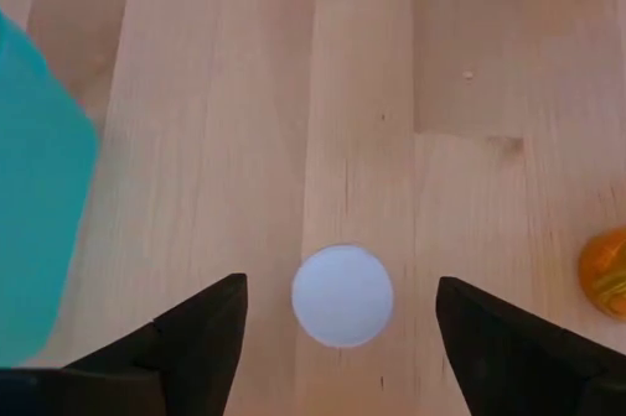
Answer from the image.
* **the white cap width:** 2.6 centimeters.
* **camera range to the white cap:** 10.4 centimeters.
